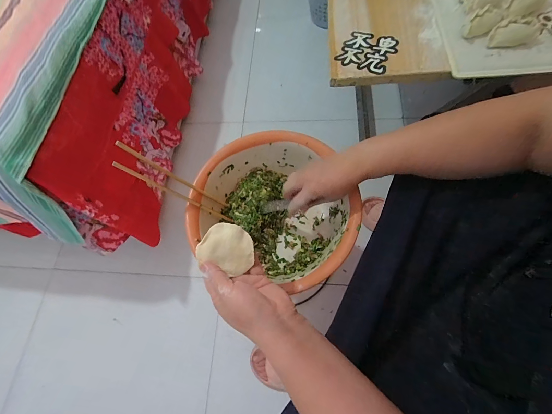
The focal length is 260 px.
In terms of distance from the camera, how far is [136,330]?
0.790 metres

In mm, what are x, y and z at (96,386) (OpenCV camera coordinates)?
(-511, 510, 741)

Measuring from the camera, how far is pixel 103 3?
2.101 feet

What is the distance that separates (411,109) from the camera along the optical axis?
0.916 metres

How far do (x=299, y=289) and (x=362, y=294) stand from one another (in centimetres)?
10.4

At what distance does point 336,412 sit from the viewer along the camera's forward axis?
233 millimetres

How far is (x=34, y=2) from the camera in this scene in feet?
1.965

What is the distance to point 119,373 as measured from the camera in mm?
750

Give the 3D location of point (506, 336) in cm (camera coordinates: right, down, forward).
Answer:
(29.4, 16.5, 33.2)

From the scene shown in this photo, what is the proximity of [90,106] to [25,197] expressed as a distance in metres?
0.245

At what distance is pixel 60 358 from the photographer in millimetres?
785

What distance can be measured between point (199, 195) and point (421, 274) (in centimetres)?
38.7

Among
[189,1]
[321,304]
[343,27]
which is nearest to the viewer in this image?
[343,27]

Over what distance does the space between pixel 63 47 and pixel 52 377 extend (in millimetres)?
887

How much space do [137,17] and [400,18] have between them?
0.727 m

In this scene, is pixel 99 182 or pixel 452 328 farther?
pixel 99 182

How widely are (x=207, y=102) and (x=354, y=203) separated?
85.2 centimetres

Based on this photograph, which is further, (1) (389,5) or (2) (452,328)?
(1) (389,5)

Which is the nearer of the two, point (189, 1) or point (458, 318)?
point (458, 318)

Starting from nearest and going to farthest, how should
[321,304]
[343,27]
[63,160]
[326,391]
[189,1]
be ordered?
[326,391], [343,27], [63,160], [321,304], [189,1]

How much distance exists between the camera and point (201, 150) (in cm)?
102.5

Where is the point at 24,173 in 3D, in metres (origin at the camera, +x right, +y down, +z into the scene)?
(-0.451, -0.059, 0.467)

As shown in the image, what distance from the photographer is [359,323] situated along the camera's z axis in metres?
0.391
